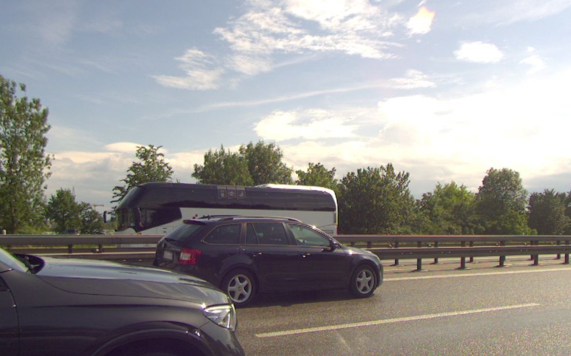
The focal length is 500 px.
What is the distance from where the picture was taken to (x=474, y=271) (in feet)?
44.8

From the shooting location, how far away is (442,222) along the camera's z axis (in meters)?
54.9

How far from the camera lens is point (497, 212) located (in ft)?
193

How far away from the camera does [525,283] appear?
38.3ft

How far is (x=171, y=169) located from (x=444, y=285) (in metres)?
39.6

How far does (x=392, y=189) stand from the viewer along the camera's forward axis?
56519mm

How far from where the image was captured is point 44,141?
3410cm

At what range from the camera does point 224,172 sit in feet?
133

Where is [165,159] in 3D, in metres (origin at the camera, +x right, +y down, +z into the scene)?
(-11.76, -1.76, 48.55)

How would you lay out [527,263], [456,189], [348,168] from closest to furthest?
[527,263] → [348,168] → [456,189]

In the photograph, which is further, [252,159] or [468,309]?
[252,159]

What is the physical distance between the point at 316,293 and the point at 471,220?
5193 cm

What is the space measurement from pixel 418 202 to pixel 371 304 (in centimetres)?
5294

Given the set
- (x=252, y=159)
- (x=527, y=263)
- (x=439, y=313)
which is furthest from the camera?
(x=252, y=159)

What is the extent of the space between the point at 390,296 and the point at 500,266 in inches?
298

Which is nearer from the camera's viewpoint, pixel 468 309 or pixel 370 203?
pixel 468 309

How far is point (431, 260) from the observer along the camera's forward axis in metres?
17.7

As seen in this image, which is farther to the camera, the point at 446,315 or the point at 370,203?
the point at 370,203

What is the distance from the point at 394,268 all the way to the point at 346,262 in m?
5.38

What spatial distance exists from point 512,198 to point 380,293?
194 ft

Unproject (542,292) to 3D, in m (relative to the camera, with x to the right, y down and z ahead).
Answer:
(5.22, 2.26, 10.34)

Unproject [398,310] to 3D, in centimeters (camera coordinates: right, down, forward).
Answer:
(177, 201, 781)

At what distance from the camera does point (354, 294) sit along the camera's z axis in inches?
368
